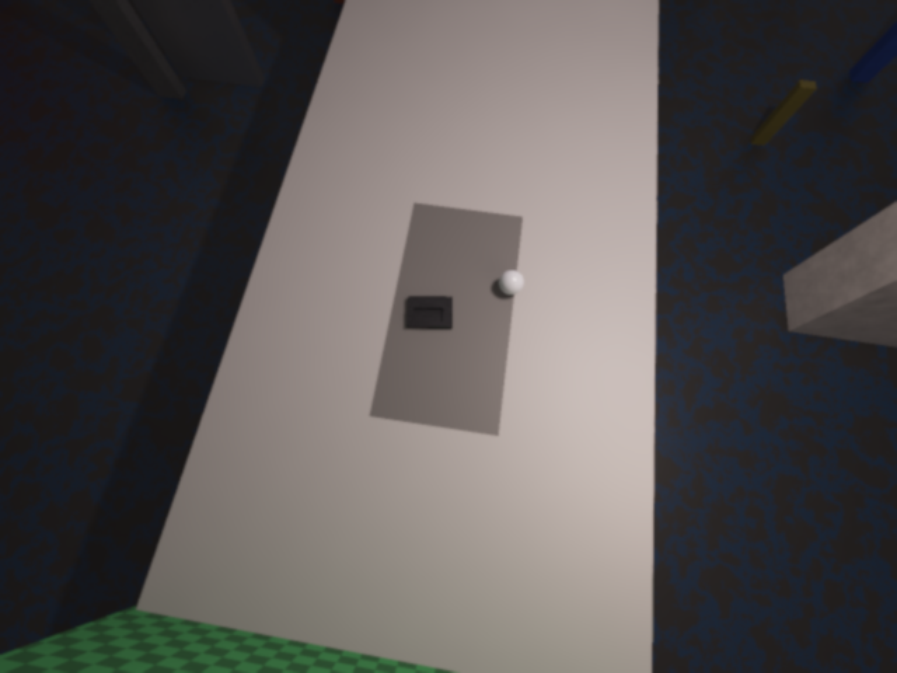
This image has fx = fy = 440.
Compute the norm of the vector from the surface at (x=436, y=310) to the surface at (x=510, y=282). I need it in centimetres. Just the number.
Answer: 16.4
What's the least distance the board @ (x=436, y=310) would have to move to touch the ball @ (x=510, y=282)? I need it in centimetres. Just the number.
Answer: 10.0
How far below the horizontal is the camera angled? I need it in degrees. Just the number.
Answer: 71
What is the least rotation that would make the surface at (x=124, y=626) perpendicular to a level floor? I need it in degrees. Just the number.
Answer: 0
